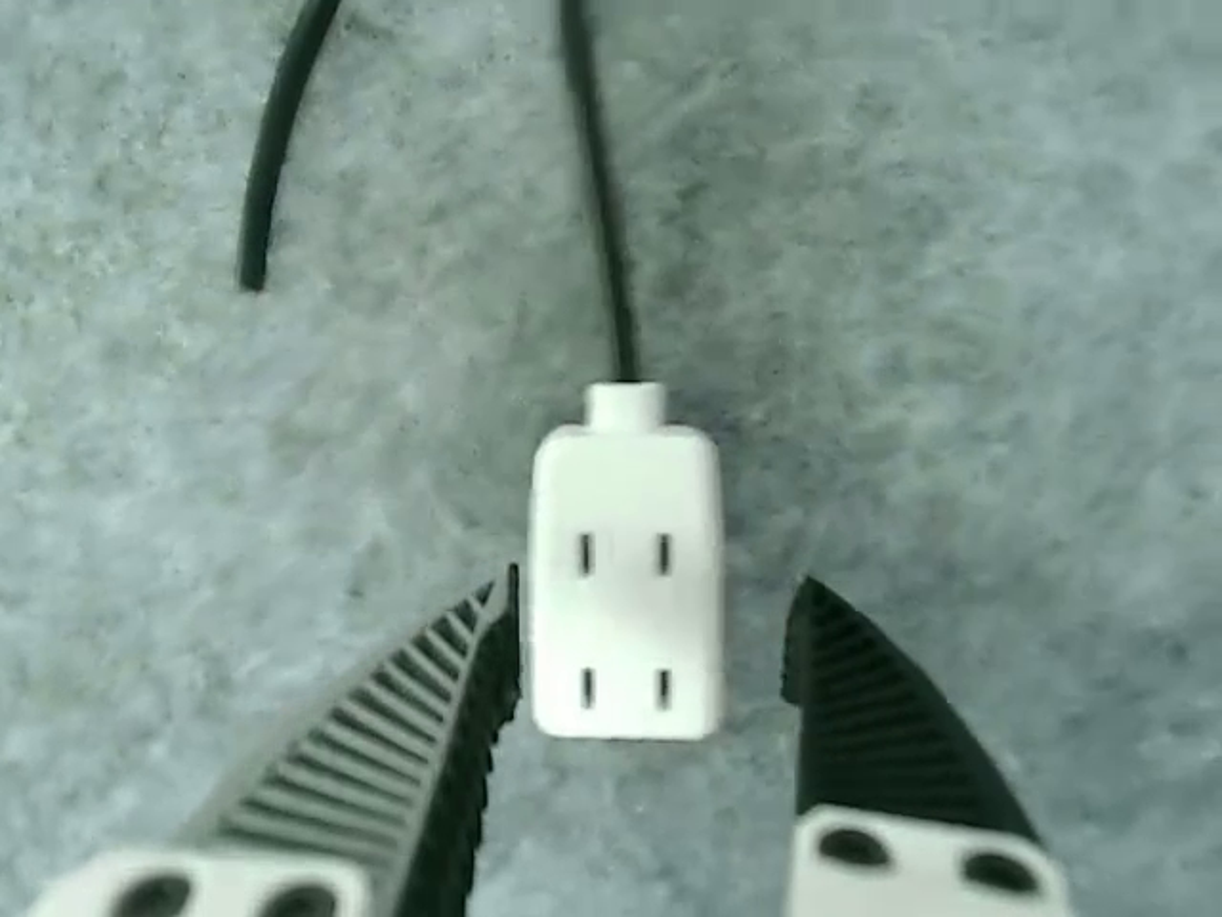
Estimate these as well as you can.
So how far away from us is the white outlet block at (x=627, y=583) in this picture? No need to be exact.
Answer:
Looks like 12 centimetres.
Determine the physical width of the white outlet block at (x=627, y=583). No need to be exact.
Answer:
Just about 3 centimetres.
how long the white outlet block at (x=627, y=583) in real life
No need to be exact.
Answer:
Estimated 5 centimetres.
